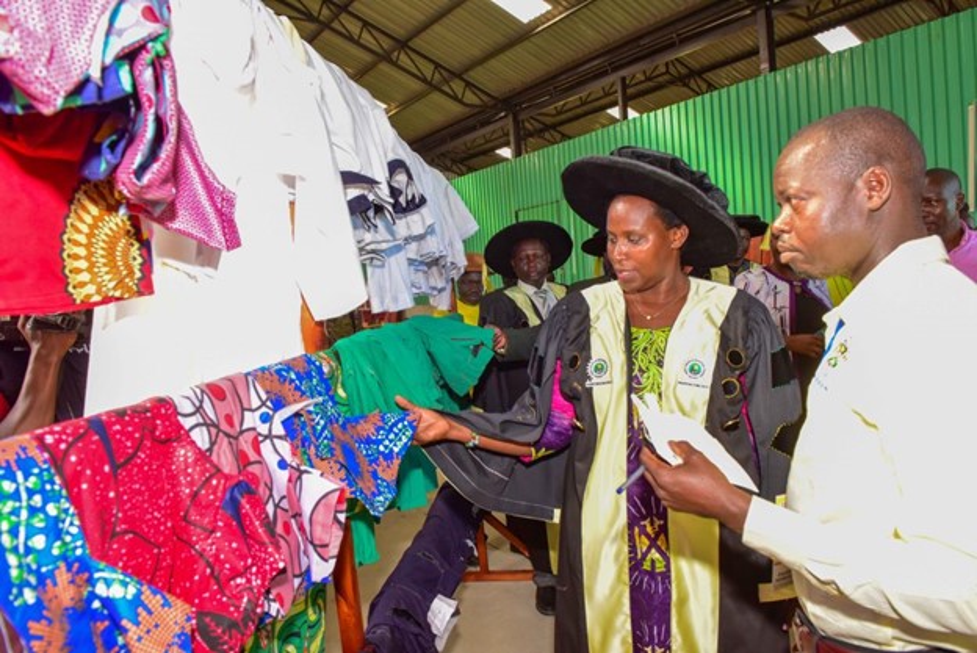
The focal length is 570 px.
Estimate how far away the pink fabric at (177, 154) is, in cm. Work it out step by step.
Edges: (142, 48), (233, 250)
Physical size: about 24.7 cm
Size in pixels = sqrt((233 - 142)^2 + (250 - 48)^2) = 222 px
Depth = focal length * physical size / size in pixels = 570 * 24.7 / 222 = 63.4 cm
